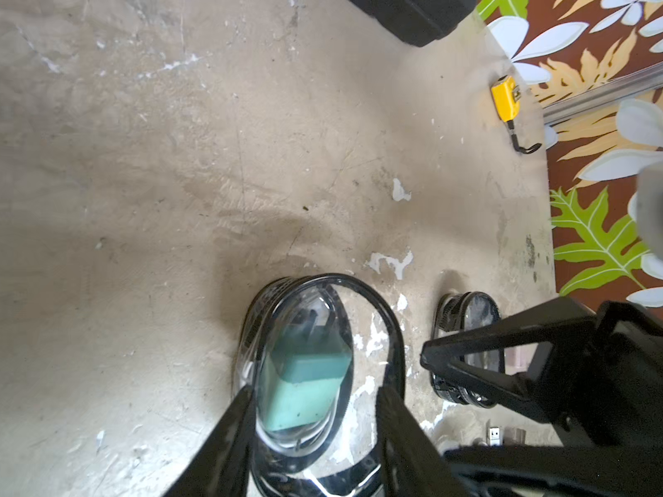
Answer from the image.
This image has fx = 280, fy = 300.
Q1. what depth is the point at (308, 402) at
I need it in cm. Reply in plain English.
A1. The picture puts the point at (308, 402) at a depth of 13.7 cm.

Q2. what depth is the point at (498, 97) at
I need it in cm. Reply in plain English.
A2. The picture puts the point at (498, 97) at a depth of 45.0 cm.

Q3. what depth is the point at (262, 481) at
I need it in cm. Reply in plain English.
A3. The picture puts the point at (262, 481) at a depth of 12.2 cm.

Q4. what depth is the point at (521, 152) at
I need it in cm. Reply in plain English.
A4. The picture puts the point at (521, 152) at a depth of 53.4 cm.

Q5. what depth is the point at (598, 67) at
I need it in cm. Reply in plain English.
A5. The picture puts the point at (598, 67) at a depth of 58.1 cm.

